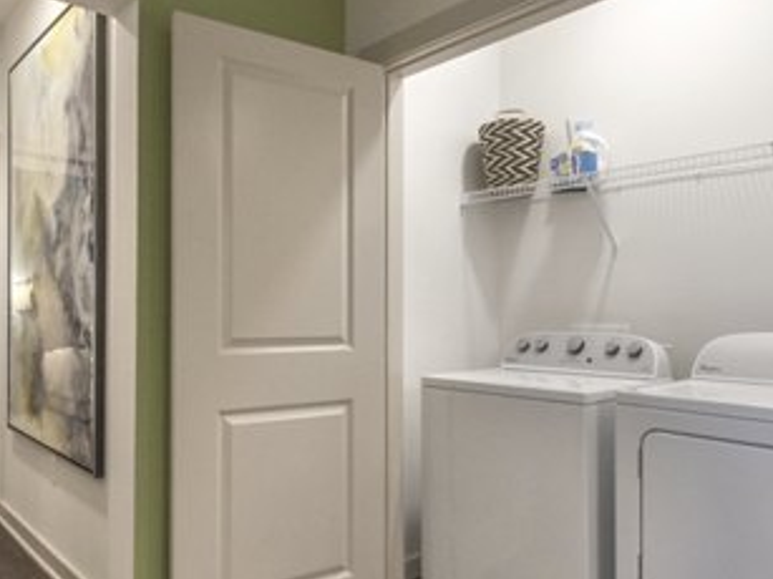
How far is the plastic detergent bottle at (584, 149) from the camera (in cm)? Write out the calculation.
Endpoints: (585, 121), (585, 177)
True size: about 21.1 cm
Size in the image = 177 - 121 = 56 px
Focal length: about 640 px
Depth = focal length * true size / size in the image = 640 * 21.1 / 56 = 241.1 cm
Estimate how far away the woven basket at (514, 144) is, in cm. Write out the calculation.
Endpoints: (510, 109), (510, 188)
True size: about 31.5 cm
Size in the image = 188 - 109 = 79 px
Depth = focal length * true size / size in the image = 640 * 31.5 / 79 = 255.2 cm
